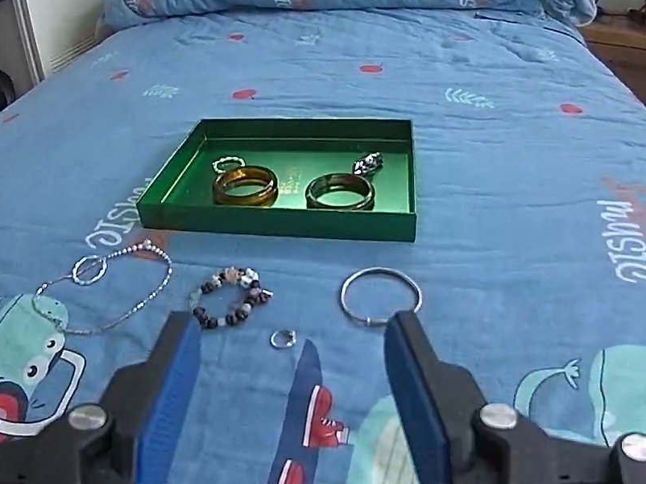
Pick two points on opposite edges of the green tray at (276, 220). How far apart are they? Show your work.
Actual size ≈ 31.0 cm
Edge pixels: (158, 173), (414, 180)
Size in the image = √((414 − 158)² + (180 − 173)²) = 256 px
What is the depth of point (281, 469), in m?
0.297
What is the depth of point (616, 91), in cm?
81.4
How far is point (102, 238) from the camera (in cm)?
53.1
